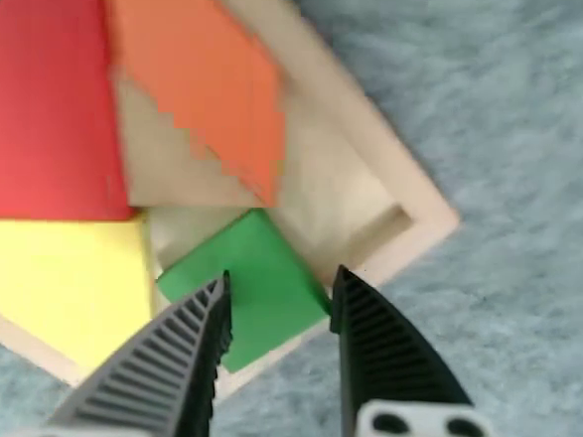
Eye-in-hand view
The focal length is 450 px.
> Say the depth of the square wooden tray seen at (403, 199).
10.8 cm
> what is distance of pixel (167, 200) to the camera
10.2 cm
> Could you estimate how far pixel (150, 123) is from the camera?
9.2 cm
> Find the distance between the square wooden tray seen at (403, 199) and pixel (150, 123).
5.9 cm
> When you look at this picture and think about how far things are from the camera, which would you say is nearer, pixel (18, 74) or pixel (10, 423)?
pixel (18, 74)
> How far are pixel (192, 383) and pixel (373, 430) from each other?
3.4 cm
